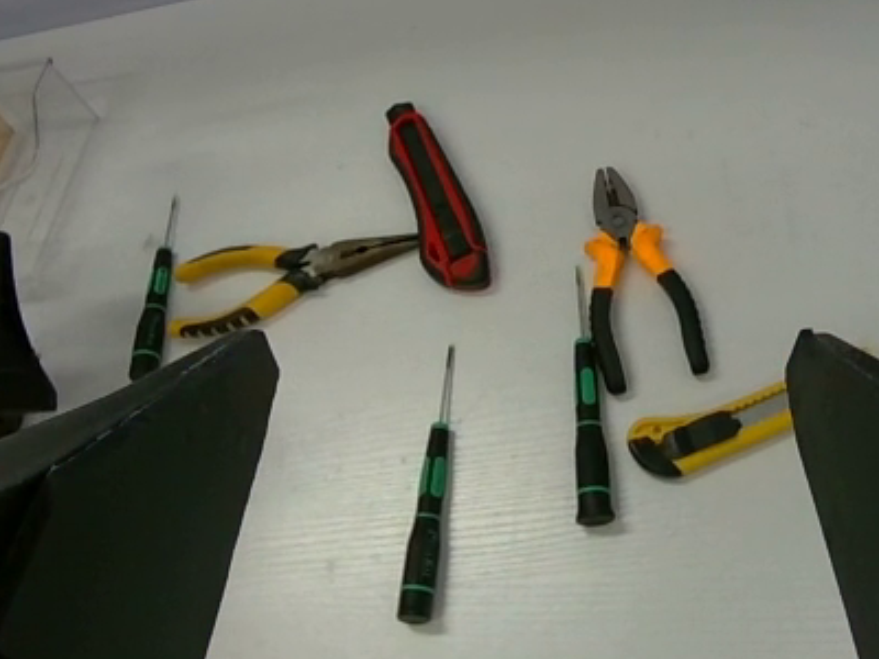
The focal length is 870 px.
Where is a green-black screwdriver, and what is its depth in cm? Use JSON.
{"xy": [423, 556], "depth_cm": 41.0}
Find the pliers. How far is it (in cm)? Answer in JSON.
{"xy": [622, 233], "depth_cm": 48.6}
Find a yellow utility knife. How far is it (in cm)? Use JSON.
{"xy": [671, 447], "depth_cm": 41.3}
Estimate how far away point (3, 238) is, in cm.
46.2
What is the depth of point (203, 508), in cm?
12.0
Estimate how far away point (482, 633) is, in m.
0.40
